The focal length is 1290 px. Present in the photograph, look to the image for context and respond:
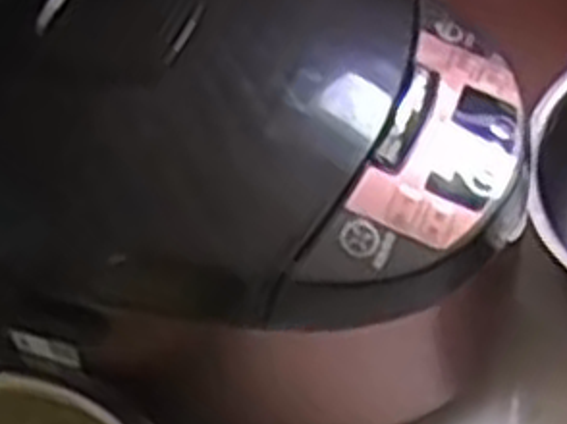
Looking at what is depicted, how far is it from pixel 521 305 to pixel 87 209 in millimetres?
308

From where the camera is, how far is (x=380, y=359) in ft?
2.454

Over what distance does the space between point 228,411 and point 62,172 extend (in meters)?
0.190

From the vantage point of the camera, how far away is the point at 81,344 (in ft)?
2.296

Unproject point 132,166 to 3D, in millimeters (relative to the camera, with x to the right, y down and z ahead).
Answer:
(-74, -22, 659)

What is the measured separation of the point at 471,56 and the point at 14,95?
245 mm

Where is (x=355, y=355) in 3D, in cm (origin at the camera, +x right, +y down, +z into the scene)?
(4.2, 8.4, 75.4)

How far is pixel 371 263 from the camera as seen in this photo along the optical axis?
0.643m

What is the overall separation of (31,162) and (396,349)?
227 mm

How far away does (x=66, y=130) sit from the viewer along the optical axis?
0.669 meters

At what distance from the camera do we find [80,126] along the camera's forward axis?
667mm

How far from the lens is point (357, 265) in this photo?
0.643 metres

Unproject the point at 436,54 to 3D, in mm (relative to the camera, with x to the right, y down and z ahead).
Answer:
(85, -87, 721)

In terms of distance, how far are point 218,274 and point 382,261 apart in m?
0.082

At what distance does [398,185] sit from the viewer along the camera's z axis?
66.1 centimetres

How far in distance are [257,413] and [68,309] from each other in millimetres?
144

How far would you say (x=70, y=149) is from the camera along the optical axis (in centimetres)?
66.7

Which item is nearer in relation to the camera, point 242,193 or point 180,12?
point 242,193

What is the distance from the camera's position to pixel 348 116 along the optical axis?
81.9 cm

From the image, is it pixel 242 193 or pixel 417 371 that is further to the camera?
pixel 417 371
